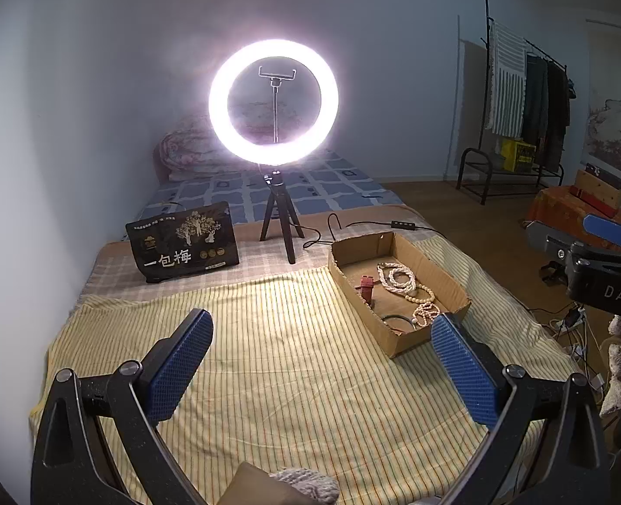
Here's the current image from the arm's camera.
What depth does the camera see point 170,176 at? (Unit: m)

Approx. 1.156 m

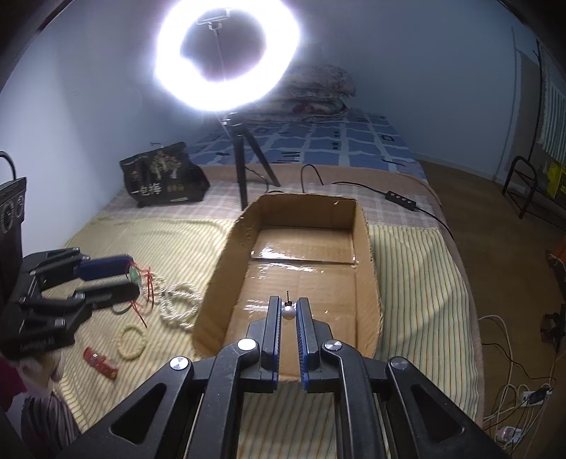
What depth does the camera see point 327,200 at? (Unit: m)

Approx. 0.333 m

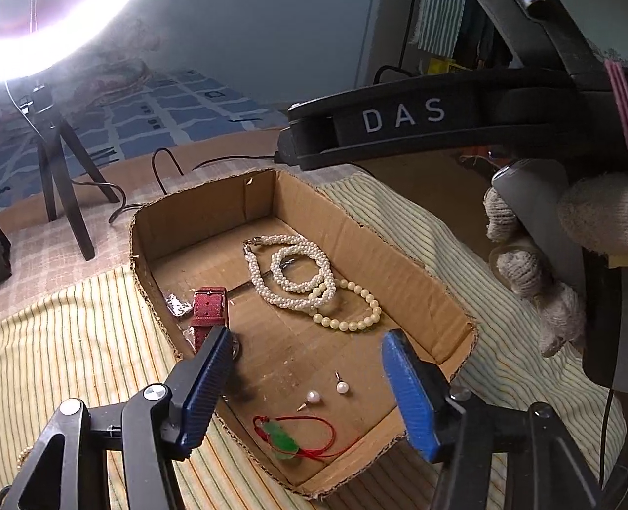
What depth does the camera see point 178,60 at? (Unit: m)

Approx. 1.188 m

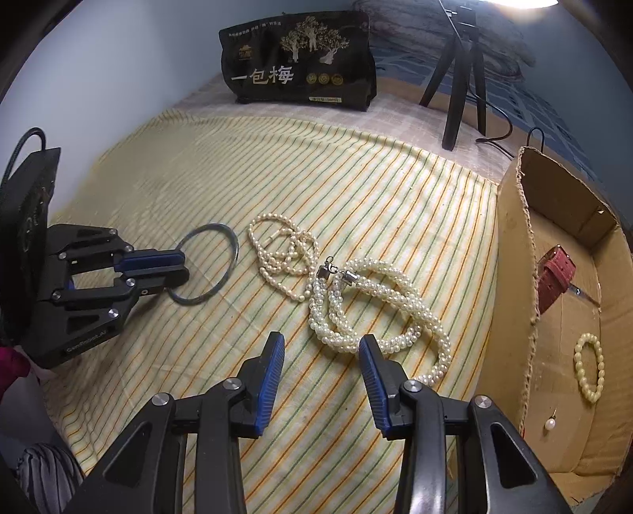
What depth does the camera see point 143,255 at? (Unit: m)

Approx. 0.150 m

